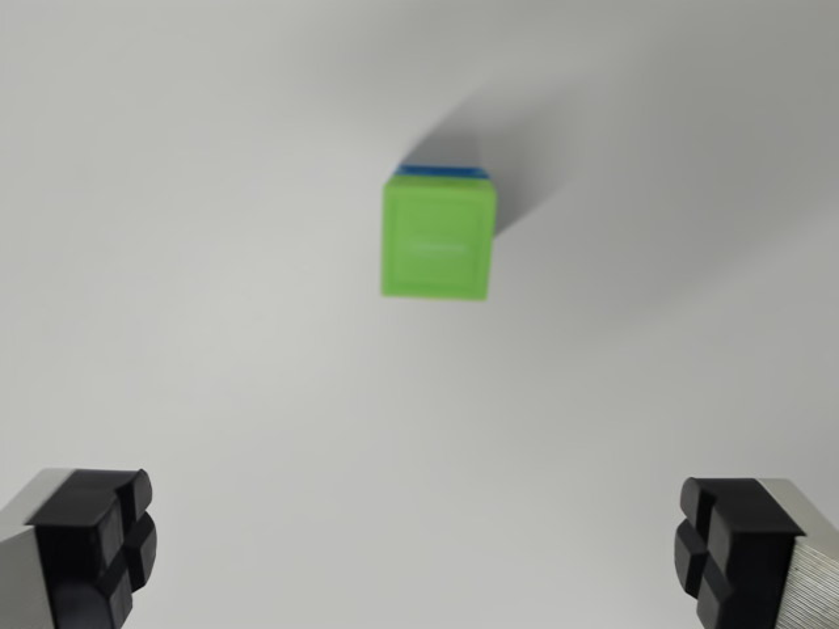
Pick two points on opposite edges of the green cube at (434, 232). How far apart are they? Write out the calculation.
Actual size ≈ 5.3 cm
Endpoints: (384, 230), (493, 235)
Apparent size = sqrt((493 - 384)^2 + (235 - 230)^2) = 109 px
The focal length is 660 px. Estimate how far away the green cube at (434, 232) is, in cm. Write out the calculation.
Depth = focal length * actual size / apparent size = 660 * 5.3 / 109 = 32.1 cm
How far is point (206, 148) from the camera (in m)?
0.414
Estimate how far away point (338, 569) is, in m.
0.508
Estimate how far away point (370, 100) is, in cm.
40.4
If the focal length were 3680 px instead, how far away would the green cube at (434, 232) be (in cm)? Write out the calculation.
Depth = focal length * actual size / apparent size = 3680 * 5.3 / 109 = 178.9 cm
